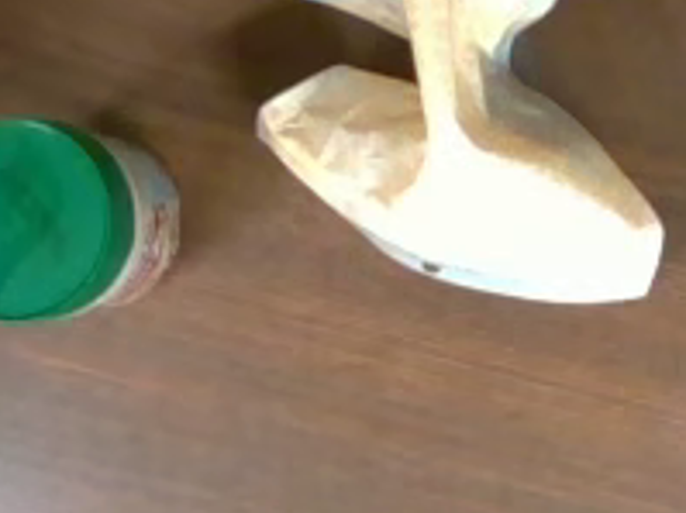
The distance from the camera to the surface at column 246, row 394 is 0.437 meters.
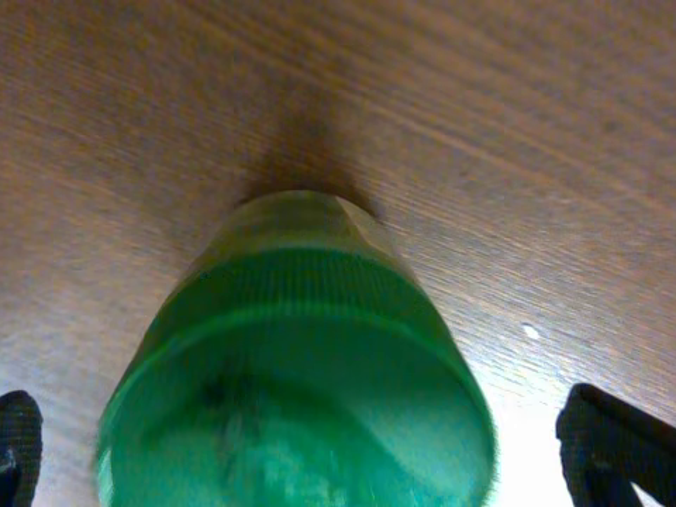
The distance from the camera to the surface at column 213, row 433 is 0.067 meters.
